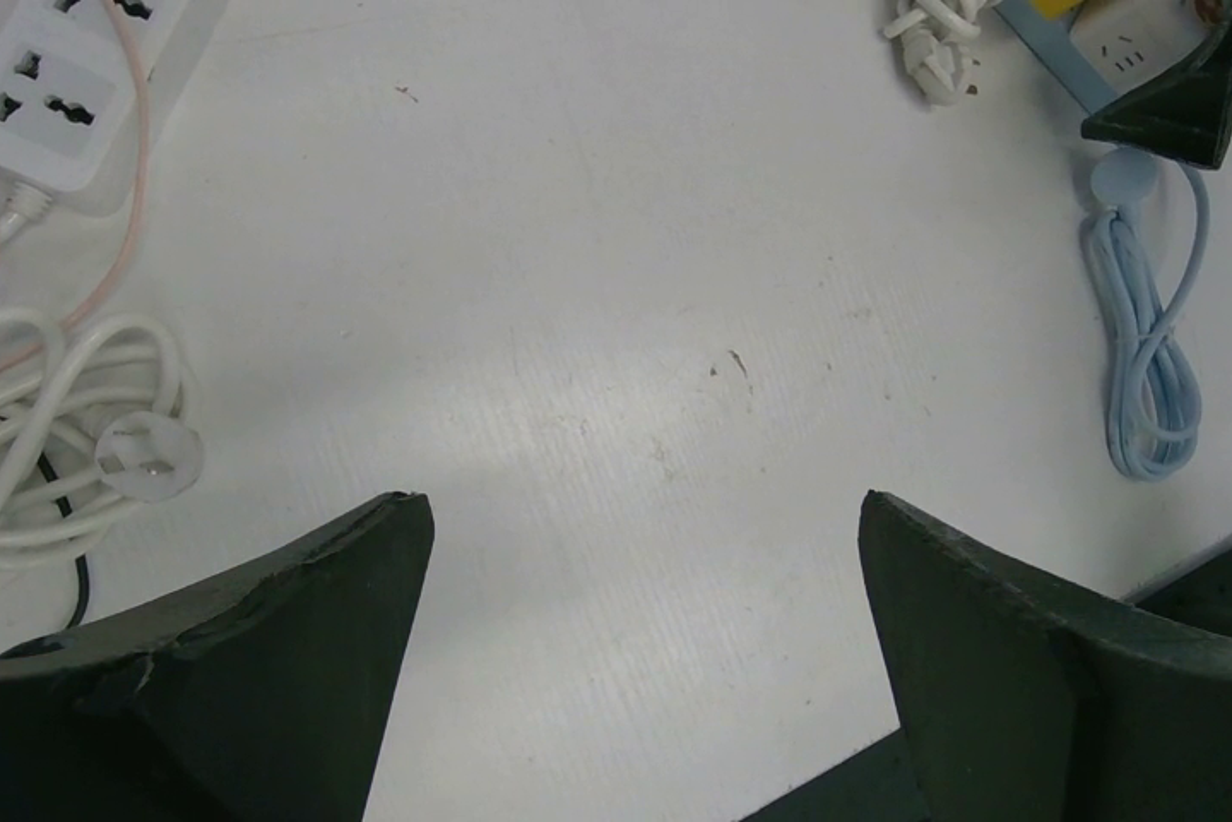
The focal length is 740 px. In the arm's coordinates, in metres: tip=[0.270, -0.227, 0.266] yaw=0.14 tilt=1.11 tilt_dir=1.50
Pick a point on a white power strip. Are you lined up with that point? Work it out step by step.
White power strip: pixel (59, 88)
Spot straight below the gripper: (475, 526)
Error right in the image ≈ -0.176 m
Error up in the image ≈ 0.162 m
Image right, in the arm's axes = (cos(yaw), sin(yaw)) = (cos(0.14), sin(0.14)) = (0.990, 0.140)
Image up, in the arm's axes = (-sin(yaw), cos(yaw)) = (-0.140, 0.990)
Move = error right · image right + error up · image up = -0.176 · (0.990, 0.140) + 0.162 · (-0.140, 0.990) = (-0.197, 0.136) m
New position = tip + move = (0.270, -0.227) + (-0.197, 0.136) = (0.073, -0.091) m
Length of the move = √((-0.197)² + 0.136²) = 0.239 m
Lined up (within 0.02 m)? 0.239 ≥ 0.02, so no
